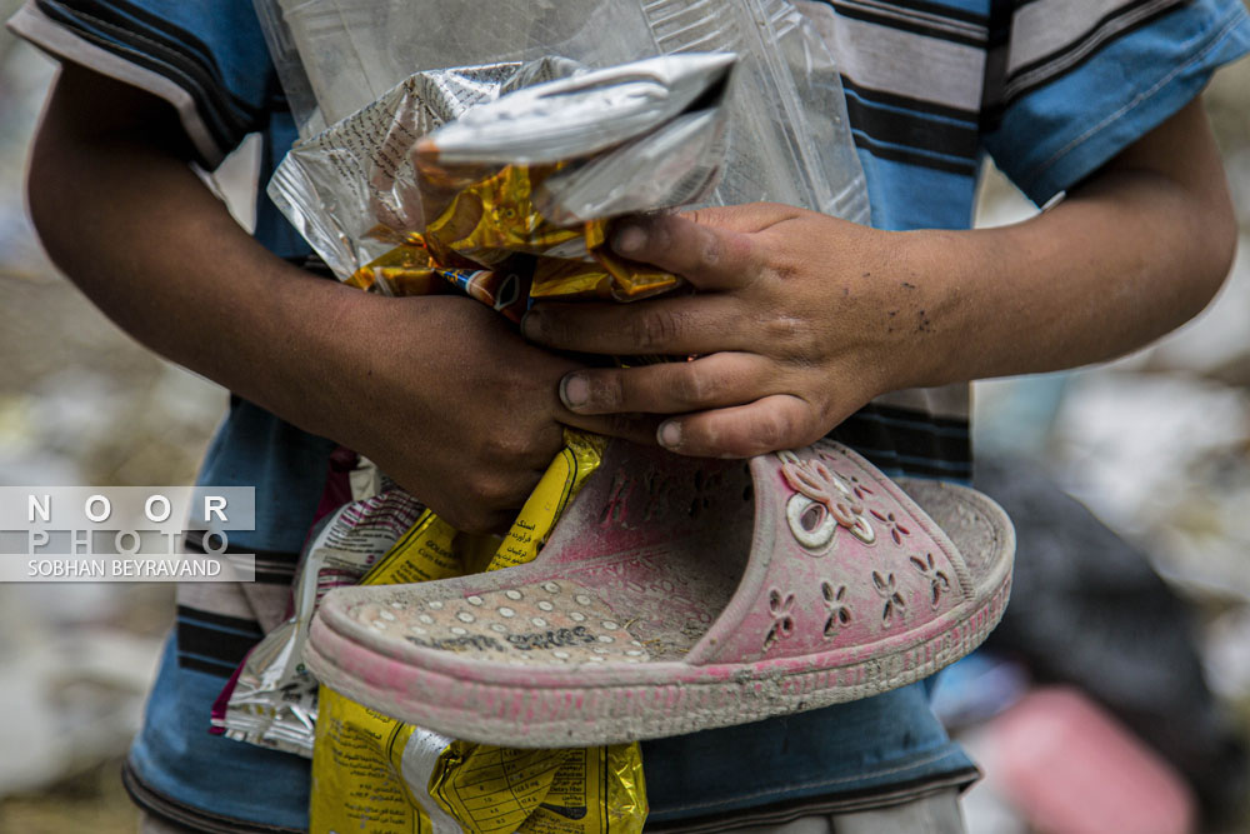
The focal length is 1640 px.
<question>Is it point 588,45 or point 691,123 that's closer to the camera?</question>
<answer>point 691,123</answer>
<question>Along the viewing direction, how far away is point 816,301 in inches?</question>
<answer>about 22.6 inches</answer>
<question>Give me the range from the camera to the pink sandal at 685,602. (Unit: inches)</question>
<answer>about 22.5 inches</answer>
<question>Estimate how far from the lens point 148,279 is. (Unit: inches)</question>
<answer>about 25.1 inches</answer>
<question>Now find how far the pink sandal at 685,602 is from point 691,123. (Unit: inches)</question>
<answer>about 6.9 inches</answer>
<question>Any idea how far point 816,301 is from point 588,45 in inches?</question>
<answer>about 5.2 inches</answer>
